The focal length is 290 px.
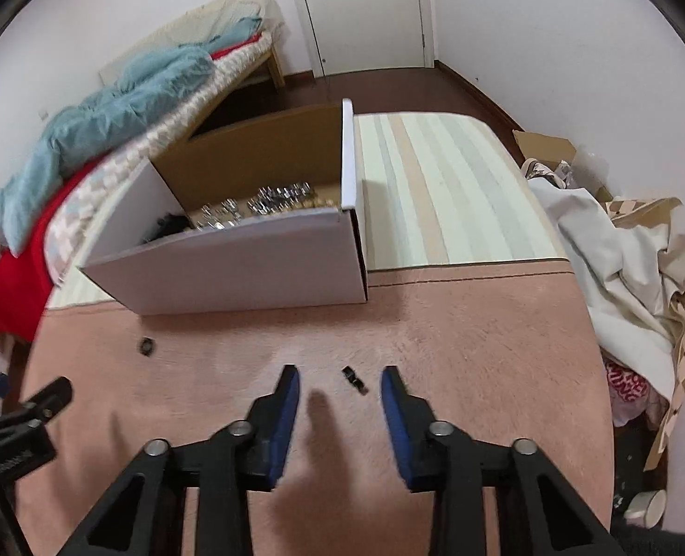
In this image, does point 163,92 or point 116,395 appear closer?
point 116,395

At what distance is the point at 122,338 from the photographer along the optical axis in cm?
17.9

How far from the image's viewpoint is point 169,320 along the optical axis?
0.180 m

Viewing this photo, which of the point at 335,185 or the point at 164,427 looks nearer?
the point at 164,427

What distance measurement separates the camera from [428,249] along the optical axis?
17.9 cm

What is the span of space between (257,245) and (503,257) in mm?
149

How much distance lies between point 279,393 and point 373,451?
0.061 m

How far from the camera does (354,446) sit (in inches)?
4.72

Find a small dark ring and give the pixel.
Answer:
(146, 346)

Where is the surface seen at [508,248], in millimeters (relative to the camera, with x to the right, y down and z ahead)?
(112, -22, 170)

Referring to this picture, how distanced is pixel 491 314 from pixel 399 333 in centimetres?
5.5

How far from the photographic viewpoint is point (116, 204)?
0.162 meters

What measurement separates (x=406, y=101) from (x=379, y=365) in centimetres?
161.2

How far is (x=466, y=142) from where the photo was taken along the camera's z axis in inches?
9.82

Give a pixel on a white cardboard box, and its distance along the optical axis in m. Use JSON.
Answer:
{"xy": [249, 273], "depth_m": 0.139}

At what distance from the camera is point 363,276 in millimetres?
145

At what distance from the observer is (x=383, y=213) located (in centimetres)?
20.3

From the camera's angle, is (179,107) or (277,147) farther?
(179,107)

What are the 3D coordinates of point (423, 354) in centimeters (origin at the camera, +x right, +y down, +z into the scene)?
(4.2, 3.9, 14.1)
